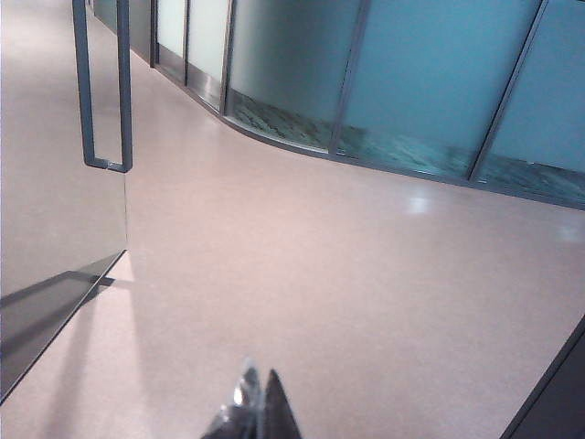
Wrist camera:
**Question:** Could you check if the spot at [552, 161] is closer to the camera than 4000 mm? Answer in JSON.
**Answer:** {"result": true}

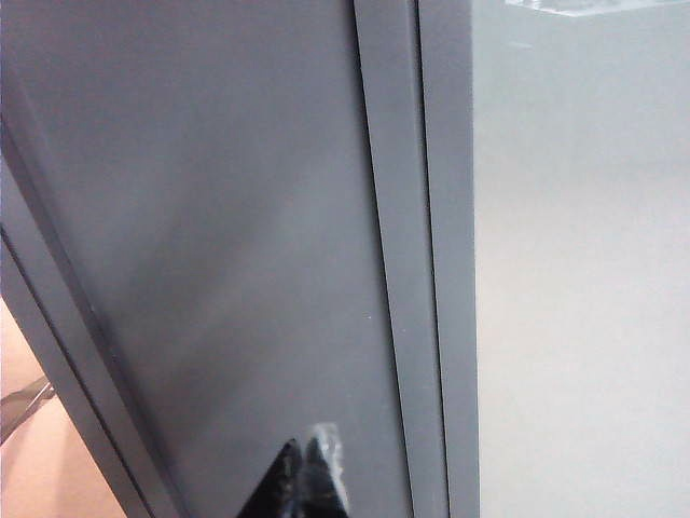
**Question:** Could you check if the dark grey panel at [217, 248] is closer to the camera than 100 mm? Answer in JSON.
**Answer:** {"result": false}

